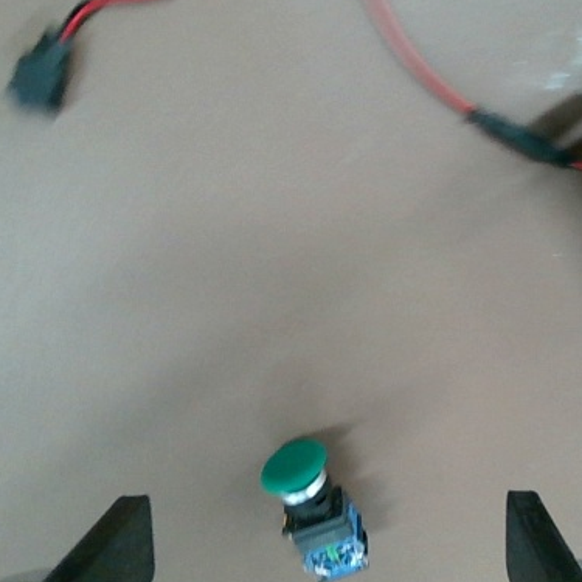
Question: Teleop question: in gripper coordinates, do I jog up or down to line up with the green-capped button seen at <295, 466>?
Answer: Down.

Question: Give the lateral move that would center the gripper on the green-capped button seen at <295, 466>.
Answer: 3.1 centimetres left.

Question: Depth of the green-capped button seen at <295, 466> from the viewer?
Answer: About 32.7 centimetres.

